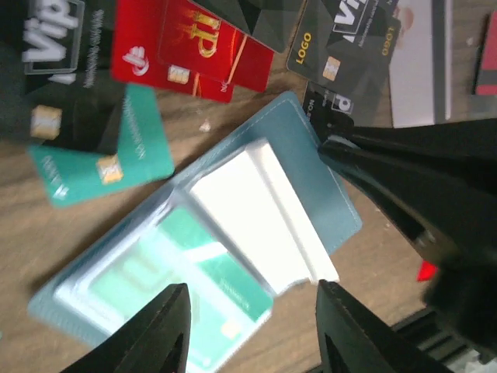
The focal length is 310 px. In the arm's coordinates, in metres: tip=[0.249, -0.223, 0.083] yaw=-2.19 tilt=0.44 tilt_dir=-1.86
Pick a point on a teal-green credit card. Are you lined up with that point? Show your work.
Teal-green credit card: at (76, 176)
Spot straight below the gripper: (203, 229)
Offset right in the image ≈ -0.051 m
Offset up in the image ≈ 0.029 m
Image right, in the arm's axes = (cos(yaw), sin(yaw)) = (cos(-2.19), sin(-2.19)) = (-0.580, -0.814)
Image up, in the arm's axes = (-sin(yaw), cos(yaw)) = (0.814, -0.580)
Move = offset right * image right + offset up * image up = -0.051 * (-0.580, -0.814) + 0.029 * (0.814, -0.580) = (0.053, 0.025) m
New position = tip + move = (0.249, -0.223) + (0.053, 0.025) = (0.302, -0.198) m
Distance to move = sqrt(0.053^2 + 0.025^2) = 0.059 m
Lined up (within 0.02 m)? 0.059 >= 0.02, so no
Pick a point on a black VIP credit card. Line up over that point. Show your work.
Black VIP credit card: at (345, 39)
Spot straight below the gripper: (203, 229)
Offset right in the image ≈ 0.088 m
Offset up in the image ≈ 0.090 m
Image right, in the arm's axes = (cos(yaw), sin(yaw)) = (cos(-2.19), sin(-2.19)) = (-0.580, -0.814)
Image up, in the arm's axes = (-sin(yaw), cos(yaw)) = (0.814, -0.580)
Move = offset right * image right + offset up * image up = 0.088 * (-0.580, -0.814) + 0.090 * (0.814, -0.580) = (0.022, -0.124) m
New position = tip + move = (0.249, -0.223) + (0.022, -0.124) = (0.271, -0.347) m
Distance to move = sqrt(0.022^2 + (-0.124)^2) = 0.126 m
Lined up before the move (within 0.02 m)? 0.126 >= 0.02, so no
